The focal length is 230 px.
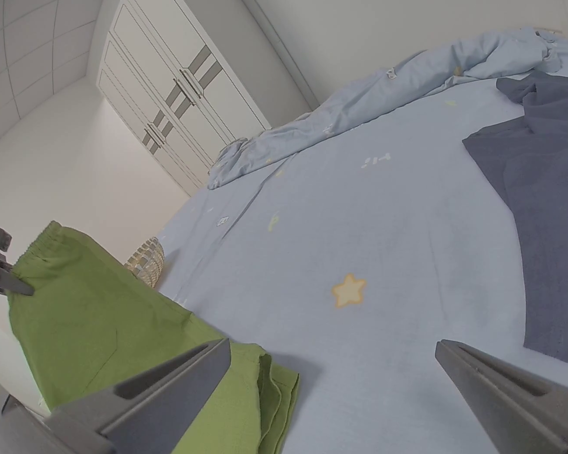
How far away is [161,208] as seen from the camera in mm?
2618

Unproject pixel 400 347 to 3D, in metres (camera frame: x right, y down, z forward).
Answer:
(0.078, 0.083, 0.129)

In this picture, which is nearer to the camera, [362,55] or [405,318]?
[405,318]

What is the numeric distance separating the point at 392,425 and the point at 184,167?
7.679 ft

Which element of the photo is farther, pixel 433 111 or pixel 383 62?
pixel 383 62

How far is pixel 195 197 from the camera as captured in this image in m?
1.22

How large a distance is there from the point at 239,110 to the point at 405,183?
134.7 cm

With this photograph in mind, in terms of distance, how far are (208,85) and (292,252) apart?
144.6 cm

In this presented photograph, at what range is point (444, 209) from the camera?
0.19 metres

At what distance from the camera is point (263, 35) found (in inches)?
51.79

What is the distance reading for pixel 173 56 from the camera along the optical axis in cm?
122.1

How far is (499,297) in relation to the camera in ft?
0.34

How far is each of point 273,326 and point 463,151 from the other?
311 millimetres

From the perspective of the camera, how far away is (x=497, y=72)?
303 mm

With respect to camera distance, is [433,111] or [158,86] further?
[158,86]

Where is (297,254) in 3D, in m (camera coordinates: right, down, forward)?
(0.017, 0.034, 0.284)

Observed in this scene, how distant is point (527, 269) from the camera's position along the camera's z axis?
97 millimetres

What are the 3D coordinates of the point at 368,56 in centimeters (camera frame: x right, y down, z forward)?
(47.6, -107.2, 114.4)

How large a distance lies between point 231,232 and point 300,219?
7.77 inches

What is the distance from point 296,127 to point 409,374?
2.358 ft

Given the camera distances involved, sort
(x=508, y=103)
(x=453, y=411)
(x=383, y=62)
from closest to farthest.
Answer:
(x=453, y=411)
(x=508, y=103)
(x=383, y=62)

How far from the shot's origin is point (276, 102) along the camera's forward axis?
1.36 meters

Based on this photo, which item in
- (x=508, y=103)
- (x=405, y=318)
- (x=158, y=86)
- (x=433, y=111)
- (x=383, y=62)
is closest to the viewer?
(x=405, y=318)
